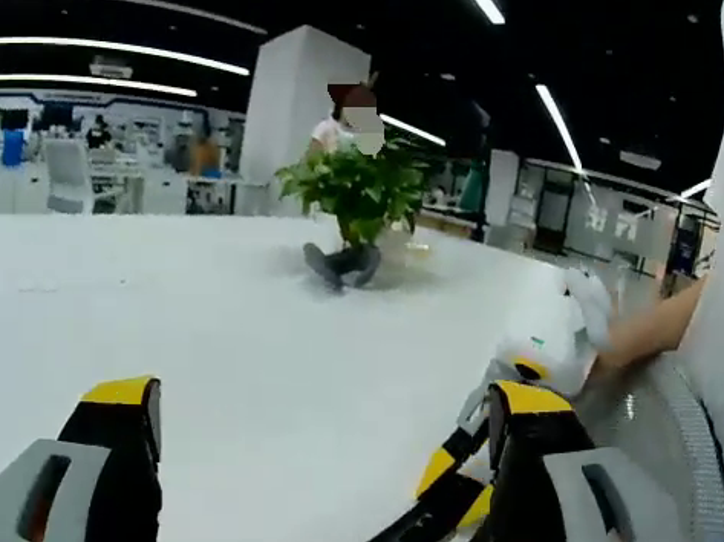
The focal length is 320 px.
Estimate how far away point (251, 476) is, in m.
0.199
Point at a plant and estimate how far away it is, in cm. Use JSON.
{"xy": [371, 192], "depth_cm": 67.0}
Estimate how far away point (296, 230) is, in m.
1.156
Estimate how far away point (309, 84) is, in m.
2.964
